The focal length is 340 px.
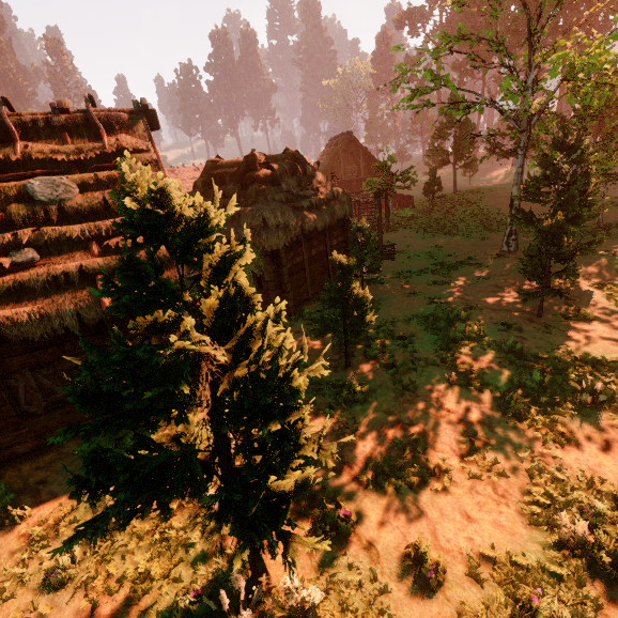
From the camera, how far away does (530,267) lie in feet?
37.8

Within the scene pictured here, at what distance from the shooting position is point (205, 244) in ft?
12.4

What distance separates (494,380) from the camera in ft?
30.8

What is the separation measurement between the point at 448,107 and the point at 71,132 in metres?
18.7

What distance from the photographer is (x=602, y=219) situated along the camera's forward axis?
20.1m

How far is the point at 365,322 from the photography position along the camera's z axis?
9807 mm

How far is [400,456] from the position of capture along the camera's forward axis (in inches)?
297

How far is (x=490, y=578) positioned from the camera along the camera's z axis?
206 inches

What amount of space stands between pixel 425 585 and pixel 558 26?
5331cm

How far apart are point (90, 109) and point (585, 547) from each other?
48.6 feet

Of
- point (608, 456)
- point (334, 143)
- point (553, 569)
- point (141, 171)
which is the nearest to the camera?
point (141, 171)

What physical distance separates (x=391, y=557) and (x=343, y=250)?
47.7ft

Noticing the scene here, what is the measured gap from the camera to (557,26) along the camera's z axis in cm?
3615

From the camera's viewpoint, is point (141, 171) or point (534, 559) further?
point (534, 559)

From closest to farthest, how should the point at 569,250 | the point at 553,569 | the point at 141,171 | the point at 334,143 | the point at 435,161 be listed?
the point at 141,171 < the point at 553,569 < the point at 569,250 < the point at 334,143 < the point at 435,161

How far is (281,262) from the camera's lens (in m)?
13.7

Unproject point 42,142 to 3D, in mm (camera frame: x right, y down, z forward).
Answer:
(-7150, -4484, 9289)

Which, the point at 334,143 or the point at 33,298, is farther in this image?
the point at 334,143

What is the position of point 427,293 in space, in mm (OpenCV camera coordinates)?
(5506, -742, 15703)

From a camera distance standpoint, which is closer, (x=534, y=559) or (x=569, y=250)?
(x=534, y=559)

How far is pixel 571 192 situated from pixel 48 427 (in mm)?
17796

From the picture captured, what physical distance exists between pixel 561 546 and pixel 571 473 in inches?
65.1

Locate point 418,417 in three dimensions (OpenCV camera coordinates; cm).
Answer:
(275, 269, 852)
